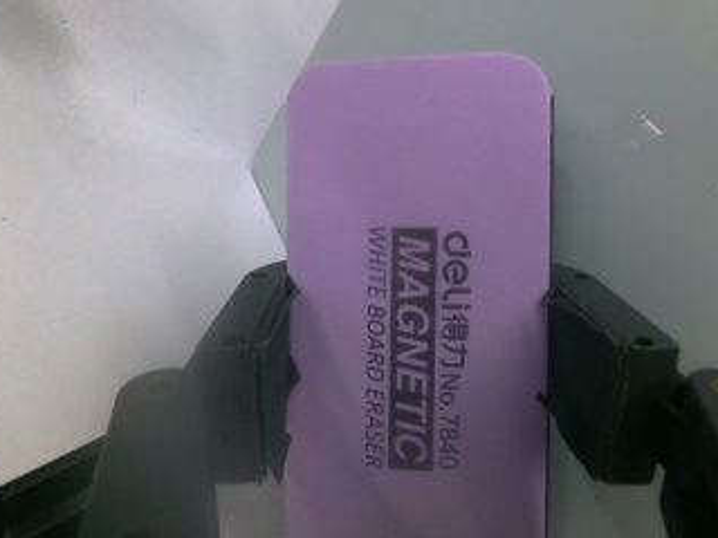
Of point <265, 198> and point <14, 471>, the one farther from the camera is point <265, 198>.
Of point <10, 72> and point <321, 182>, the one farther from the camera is point <10, 72>.
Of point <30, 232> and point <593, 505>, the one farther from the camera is point <30, 232>.
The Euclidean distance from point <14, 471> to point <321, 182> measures 11.1 centimeters.
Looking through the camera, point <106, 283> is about 15.8 centimeters away.
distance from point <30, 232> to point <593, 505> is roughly 17.8 centimeters
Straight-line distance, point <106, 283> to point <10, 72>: 11.4 centimeters.
